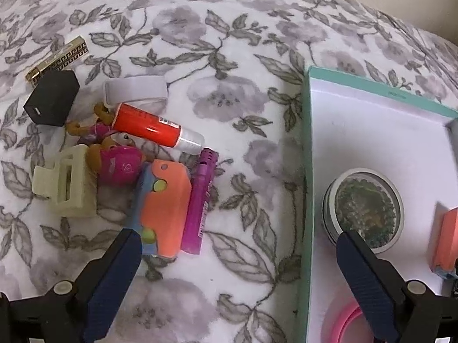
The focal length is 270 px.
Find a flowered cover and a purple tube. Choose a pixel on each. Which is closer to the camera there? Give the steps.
Flowered cover: pixel (195, 33), depth ≈ 29.5 cm
Purple tube: pixel (200, 205), depth ≈ 19.1 cm
Comparison: 19.1 < 29.5
Answer: purple tube
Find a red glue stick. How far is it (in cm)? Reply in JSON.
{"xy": [155, 126], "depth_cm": 19.8}
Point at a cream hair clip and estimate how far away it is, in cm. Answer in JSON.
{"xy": [67, 185], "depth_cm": 17.8}
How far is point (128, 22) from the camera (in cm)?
29.8
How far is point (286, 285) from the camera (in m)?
0.186
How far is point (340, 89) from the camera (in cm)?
26.8
